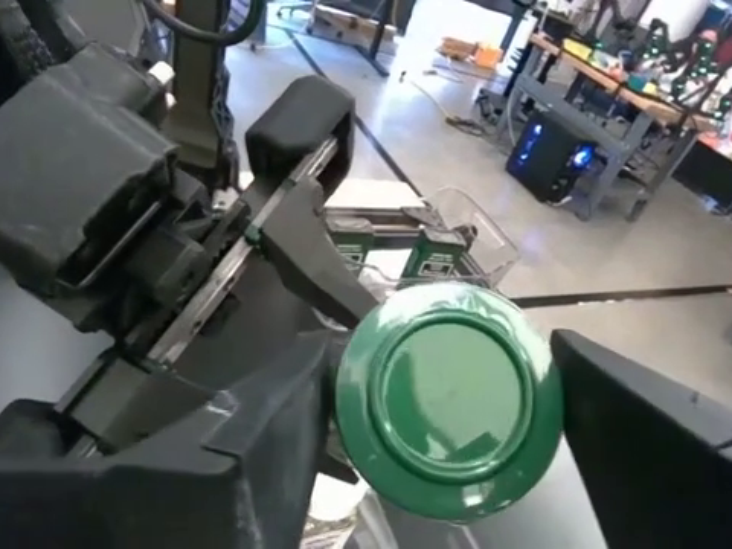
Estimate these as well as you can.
the spot at pixel (578, 246) vs the spot at pixel (360, 314) nearer camera ... the spot at pixel (360, 314)
the spot at pixel (615, 296) camera range ... 2.60m
the spot at pixel (363, 58) z distance from camera ... 4.80m
the spot at pixel (290, 357) distance from lens ... 0.09m
farther target (the spot at pixel (392, 60), the spot at pixel (391, 157)) ... the spot at pixel (392, 60)
